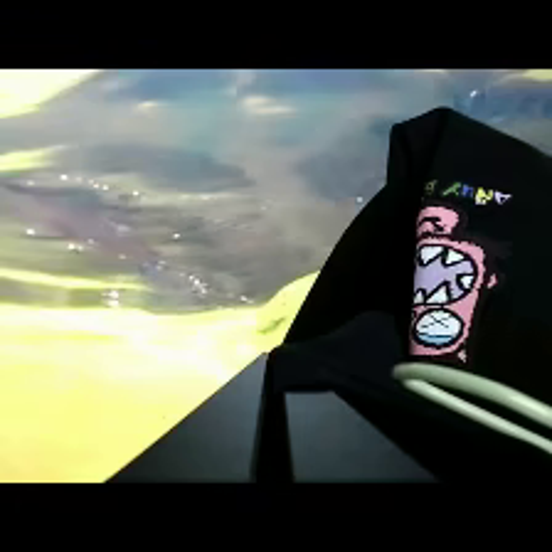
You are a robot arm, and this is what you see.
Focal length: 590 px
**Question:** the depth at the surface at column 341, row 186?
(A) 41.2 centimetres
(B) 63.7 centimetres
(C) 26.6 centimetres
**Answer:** A

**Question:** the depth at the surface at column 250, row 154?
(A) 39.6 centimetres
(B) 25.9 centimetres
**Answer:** A

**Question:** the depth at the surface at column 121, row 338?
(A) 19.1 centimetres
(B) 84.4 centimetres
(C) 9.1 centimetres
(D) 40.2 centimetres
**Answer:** D

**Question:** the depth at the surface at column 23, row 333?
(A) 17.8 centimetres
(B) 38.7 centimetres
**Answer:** B

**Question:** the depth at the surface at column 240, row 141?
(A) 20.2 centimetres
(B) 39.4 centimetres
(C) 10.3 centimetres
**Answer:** B

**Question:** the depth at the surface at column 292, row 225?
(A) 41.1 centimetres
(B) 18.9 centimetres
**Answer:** A

